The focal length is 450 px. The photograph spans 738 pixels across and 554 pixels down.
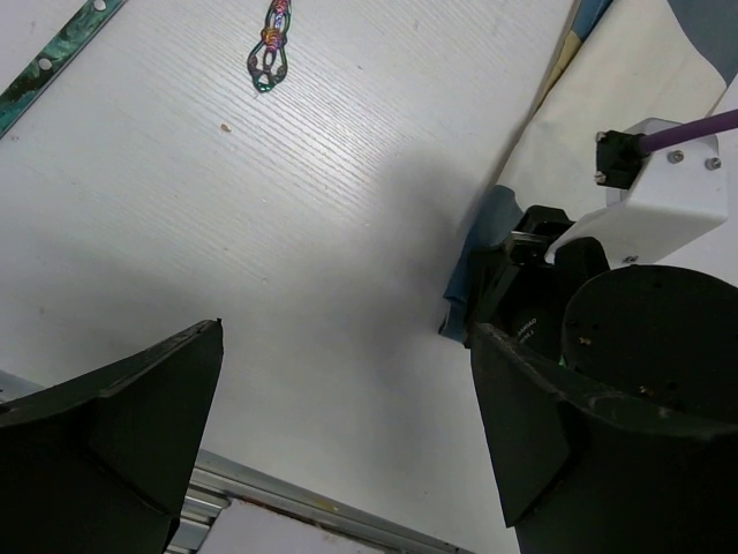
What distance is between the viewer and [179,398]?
117mm

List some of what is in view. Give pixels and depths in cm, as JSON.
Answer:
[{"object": "metal rail", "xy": [254, 485], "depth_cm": 35.5}]

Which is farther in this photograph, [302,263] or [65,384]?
[302,263]

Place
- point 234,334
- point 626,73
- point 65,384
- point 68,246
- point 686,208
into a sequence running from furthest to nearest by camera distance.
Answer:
point 626,73
point 234,334
point 68,246
point 686,208
point 65,384

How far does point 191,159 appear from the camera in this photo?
0.295m

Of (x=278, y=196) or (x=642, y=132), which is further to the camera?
(x=278, y=196)

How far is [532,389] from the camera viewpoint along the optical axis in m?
0.095

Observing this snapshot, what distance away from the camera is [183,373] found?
120 mm

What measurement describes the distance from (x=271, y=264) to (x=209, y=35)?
152 mm

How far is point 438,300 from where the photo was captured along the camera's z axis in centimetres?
36.9

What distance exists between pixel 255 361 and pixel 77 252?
0.452 feet

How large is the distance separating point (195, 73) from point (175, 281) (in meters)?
0.135

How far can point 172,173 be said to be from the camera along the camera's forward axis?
0.293 meters

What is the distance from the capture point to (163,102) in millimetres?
283

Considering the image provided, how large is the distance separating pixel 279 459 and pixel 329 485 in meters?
0.051

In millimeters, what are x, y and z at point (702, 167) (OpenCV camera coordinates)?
(149, -49, 195)

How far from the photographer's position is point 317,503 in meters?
0.375

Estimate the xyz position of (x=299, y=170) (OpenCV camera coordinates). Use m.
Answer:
(-0.043, -0.077, 0.316)
